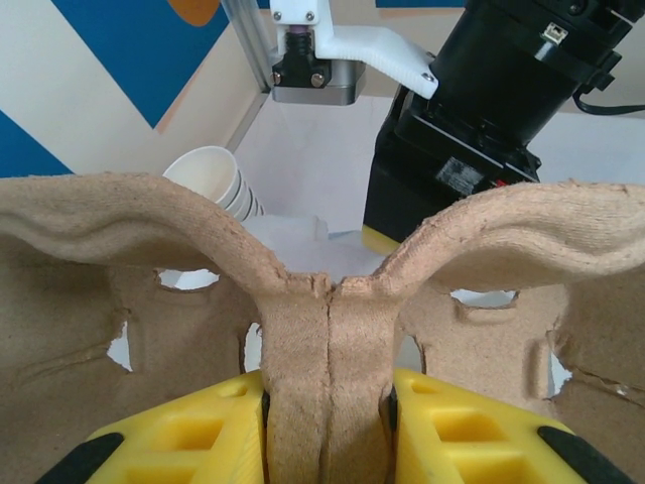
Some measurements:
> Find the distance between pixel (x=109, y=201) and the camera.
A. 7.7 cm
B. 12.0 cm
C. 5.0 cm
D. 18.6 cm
A.
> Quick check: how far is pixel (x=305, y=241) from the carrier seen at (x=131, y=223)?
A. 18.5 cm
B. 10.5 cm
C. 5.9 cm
A.
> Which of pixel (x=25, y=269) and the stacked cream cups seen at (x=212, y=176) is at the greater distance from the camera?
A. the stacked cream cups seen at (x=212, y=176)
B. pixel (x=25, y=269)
A.
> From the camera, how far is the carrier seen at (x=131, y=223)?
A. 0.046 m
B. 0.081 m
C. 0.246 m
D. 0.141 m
B.
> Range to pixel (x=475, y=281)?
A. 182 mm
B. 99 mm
B.
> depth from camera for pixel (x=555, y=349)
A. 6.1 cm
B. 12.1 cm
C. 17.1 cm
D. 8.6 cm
B.
